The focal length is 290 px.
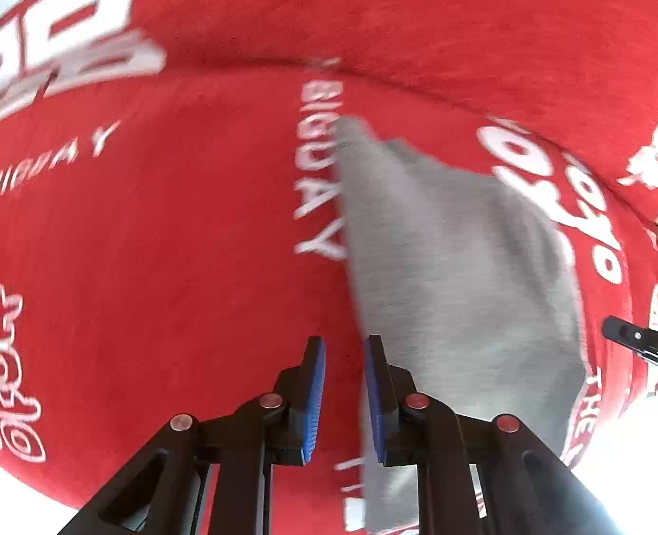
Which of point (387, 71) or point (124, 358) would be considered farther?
point (387, 71)

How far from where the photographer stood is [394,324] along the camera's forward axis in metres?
0.161

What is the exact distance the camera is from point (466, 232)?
195 mm

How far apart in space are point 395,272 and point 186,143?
205mm

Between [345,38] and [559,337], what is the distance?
1.023 feet

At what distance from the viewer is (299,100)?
252mm

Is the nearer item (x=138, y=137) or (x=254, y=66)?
(x=138, y=137)

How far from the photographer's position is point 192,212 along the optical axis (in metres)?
0.215

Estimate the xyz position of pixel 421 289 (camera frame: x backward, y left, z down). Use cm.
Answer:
(-17.1, -5.5, 1.3)

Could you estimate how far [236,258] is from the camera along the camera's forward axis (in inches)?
8.40

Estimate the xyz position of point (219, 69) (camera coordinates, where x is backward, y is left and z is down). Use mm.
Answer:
(-245, 118, -206)

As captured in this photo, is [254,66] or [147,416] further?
[254,66]

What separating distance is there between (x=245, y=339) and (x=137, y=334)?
3.53 inches

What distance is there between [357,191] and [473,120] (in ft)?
0.750

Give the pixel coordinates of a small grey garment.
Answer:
(457, 267)

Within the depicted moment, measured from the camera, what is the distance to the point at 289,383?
9.2 centimetres

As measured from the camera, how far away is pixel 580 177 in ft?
1.147

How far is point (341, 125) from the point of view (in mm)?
213
